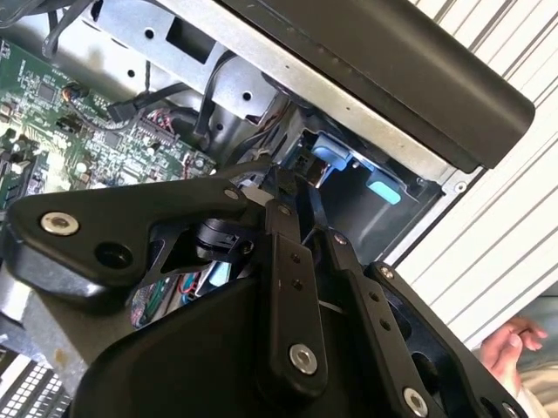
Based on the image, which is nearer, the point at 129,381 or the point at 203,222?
the point at 129,381

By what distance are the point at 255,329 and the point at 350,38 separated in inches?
4.08

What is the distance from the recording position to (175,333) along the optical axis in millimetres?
65

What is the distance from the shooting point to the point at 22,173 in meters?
0.293

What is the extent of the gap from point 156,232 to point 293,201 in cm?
6.0

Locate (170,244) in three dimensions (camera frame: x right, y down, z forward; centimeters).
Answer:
(-2.8, 1.0, 9.1)

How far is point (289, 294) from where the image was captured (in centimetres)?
7.8

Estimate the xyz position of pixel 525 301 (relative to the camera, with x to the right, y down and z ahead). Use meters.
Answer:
(0.284, 0.108, 0.392)

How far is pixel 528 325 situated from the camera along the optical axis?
1.663 ft

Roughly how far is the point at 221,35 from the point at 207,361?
0.108 m

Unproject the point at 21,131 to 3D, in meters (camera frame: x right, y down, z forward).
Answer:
(-0.216, -0.065, 0.287)

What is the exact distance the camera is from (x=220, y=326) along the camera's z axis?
0.071 m

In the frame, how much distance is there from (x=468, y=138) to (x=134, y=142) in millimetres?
253

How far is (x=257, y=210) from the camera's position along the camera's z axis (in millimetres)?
116

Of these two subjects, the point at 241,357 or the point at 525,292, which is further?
the point at 525,292

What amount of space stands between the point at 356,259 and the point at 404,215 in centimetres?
7.3

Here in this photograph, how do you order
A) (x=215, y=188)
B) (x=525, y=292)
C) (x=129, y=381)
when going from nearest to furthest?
1. (x=129, y=381)
2. (x=215, y=188)
3. (x=525, y=292)

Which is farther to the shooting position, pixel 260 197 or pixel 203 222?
pixel 260 197

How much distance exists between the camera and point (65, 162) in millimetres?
299

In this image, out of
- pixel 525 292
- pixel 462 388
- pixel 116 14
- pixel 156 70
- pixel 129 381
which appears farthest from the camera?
pixel 525 292

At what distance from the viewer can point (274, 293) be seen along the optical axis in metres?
0.076

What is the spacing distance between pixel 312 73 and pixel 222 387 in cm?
10.9

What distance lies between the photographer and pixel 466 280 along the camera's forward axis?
37.9cm
